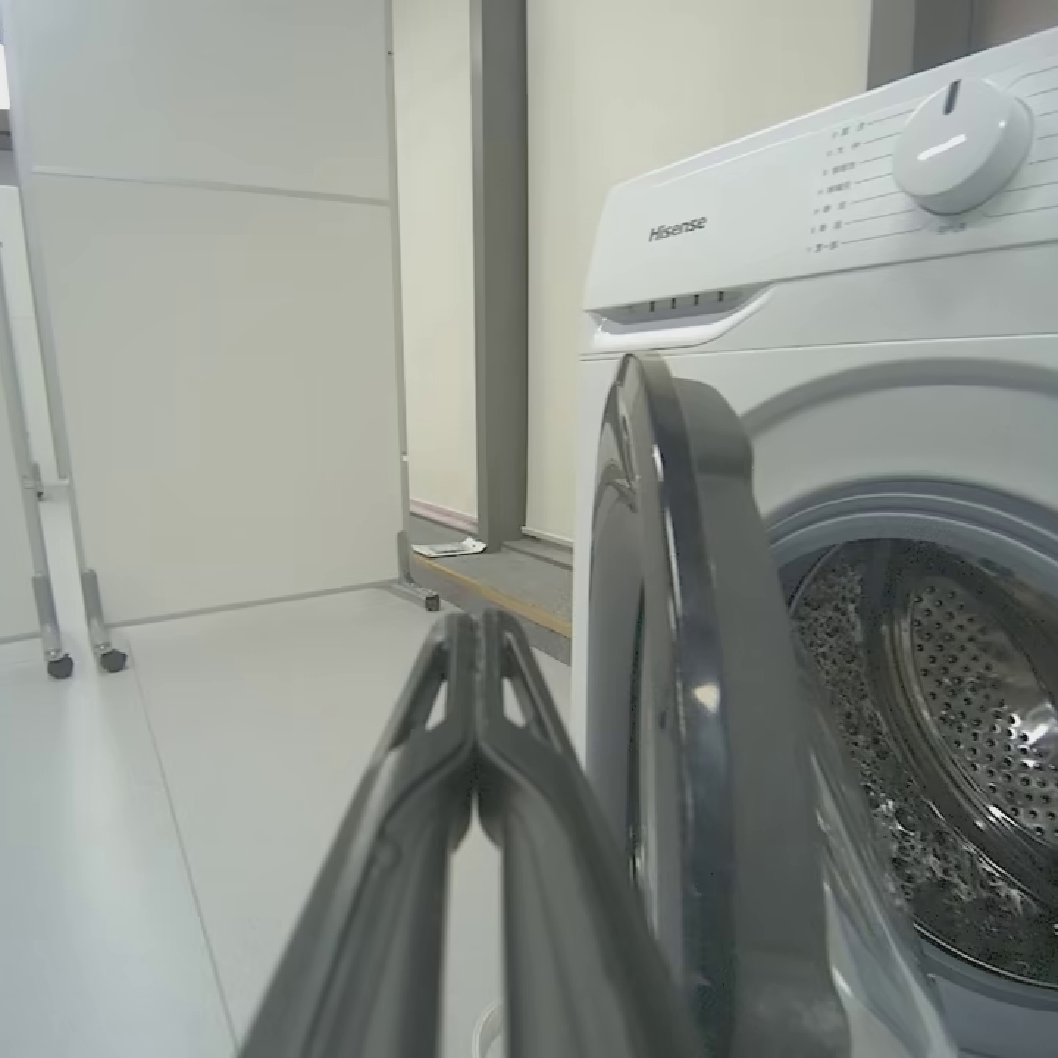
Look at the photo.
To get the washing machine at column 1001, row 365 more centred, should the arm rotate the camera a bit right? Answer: yes
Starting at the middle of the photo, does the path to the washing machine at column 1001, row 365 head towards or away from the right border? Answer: towards
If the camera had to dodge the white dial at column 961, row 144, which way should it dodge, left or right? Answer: left
